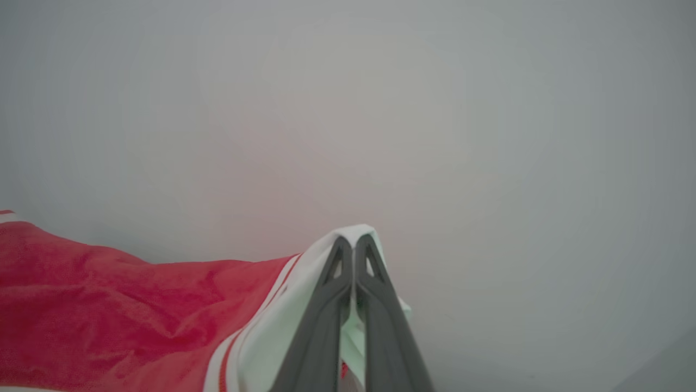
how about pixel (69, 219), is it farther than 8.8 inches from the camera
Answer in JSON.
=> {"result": true}
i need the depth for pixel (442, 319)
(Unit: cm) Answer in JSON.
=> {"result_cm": 38.7}
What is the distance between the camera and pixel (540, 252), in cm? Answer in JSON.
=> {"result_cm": 32.3}
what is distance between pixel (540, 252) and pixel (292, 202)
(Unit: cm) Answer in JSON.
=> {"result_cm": 31.2}
